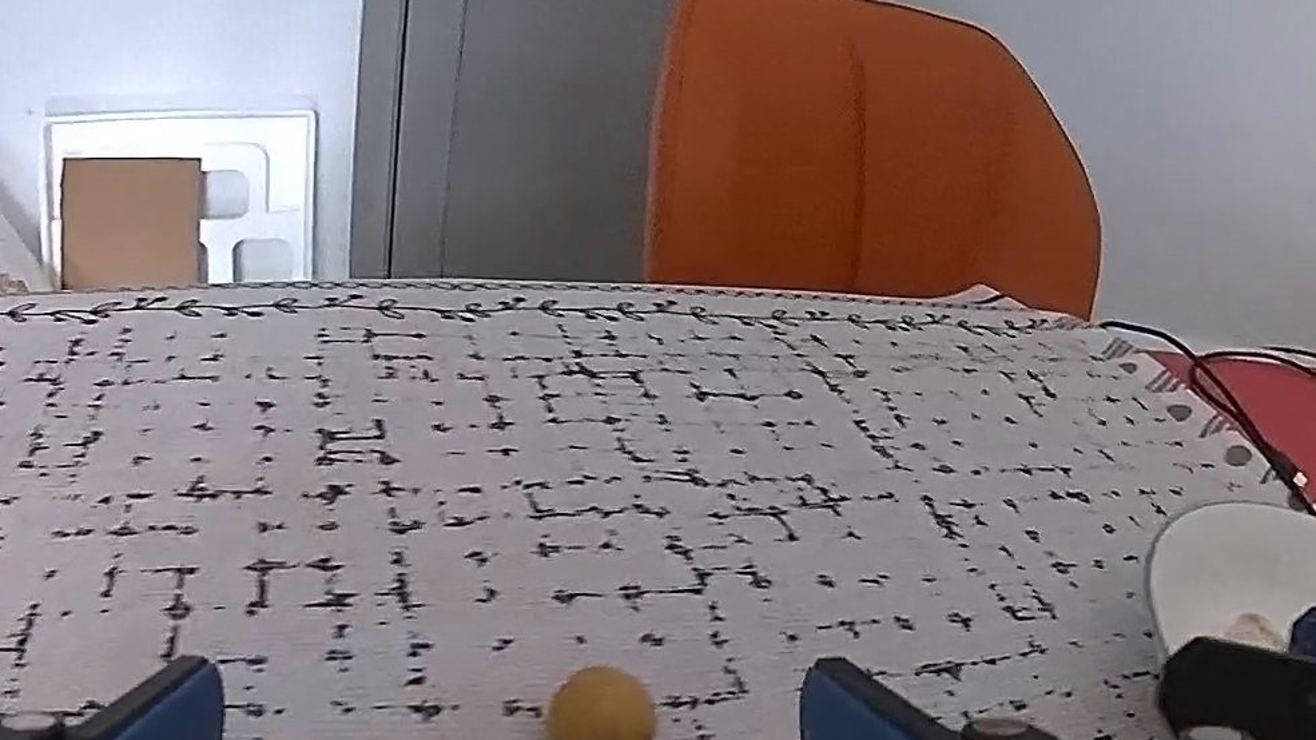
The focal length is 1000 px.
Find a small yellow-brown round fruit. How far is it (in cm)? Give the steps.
Location: (603, 720)
Edge pixels: (545, 722), (655, 722)
Apparent size = 655 − 545 = 110 px
Actual size ≈ 2.7 cm
Depth = focal length × actual size ÷ apparent size = 1000 × 2.7 ÷ 110 = 24.5 cm
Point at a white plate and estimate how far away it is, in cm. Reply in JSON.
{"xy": [1233, 557], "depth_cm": 29.9}
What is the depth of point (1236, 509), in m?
0.306
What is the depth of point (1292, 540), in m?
0.303
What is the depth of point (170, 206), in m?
1.548
